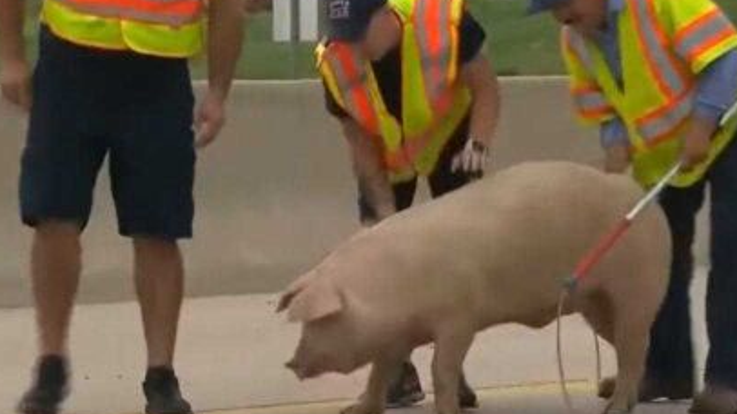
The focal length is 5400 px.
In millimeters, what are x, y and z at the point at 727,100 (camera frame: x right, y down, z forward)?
(1120, -332, 16865)

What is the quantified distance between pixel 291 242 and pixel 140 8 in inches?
304

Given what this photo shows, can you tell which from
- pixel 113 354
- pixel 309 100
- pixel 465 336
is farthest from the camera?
pixel 309 100

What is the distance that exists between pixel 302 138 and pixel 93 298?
168 centimetres

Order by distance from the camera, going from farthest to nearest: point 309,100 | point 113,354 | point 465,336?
point 309,100 → point 113,354 → point 465,336

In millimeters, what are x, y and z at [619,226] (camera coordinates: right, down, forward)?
(784, 59, 16833)

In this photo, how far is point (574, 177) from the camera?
17.1 metres

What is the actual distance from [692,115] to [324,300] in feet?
4.73

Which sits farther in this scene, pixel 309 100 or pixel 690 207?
pixel 309 100

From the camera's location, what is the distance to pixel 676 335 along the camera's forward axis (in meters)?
18.2

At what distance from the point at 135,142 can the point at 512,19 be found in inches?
1947

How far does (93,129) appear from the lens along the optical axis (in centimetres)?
1709

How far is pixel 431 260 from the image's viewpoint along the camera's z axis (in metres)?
16.4

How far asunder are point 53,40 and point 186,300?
6868mm

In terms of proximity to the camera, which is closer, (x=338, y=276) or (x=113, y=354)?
(x=338, y=276)

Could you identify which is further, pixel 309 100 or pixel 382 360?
pixel 309 100

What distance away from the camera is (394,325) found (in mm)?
16424

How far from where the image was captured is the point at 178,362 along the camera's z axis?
806 inches

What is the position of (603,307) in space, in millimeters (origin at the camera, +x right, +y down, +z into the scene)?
(758, 325, 17397)

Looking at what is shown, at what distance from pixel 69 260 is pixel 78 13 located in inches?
35.4

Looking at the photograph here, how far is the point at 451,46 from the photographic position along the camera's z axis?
57.2ft

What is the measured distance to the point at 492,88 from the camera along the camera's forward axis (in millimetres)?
17532

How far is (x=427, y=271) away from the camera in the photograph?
16.4 metres
